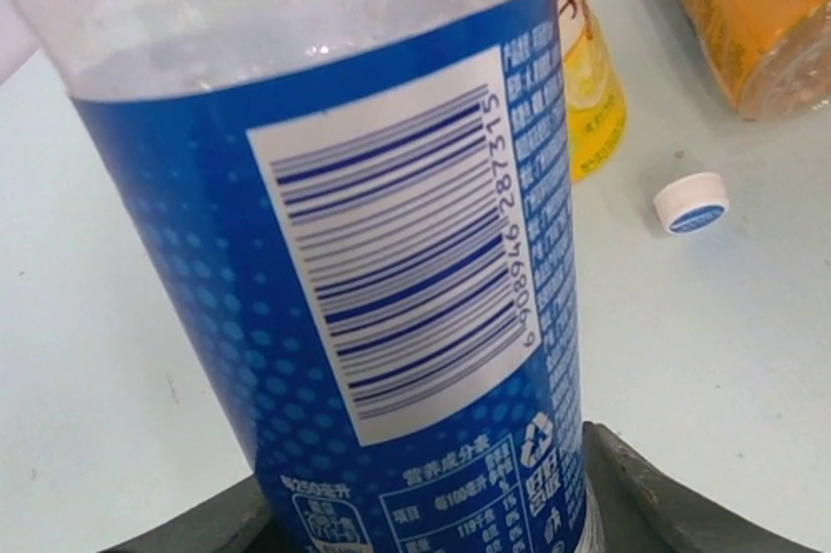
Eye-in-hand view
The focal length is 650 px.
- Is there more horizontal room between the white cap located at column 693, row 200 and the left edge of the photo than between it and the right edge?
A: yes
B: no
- A: yes
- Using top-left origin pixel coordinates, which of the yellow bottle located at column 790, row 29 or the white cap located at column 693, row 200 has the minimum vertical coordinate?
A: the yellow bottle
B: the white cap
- A: the yellow bottle
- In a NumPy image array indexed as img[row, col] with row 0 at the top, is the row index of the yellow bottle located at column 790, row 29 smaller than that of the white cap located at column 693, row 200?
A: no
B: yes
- B: yes
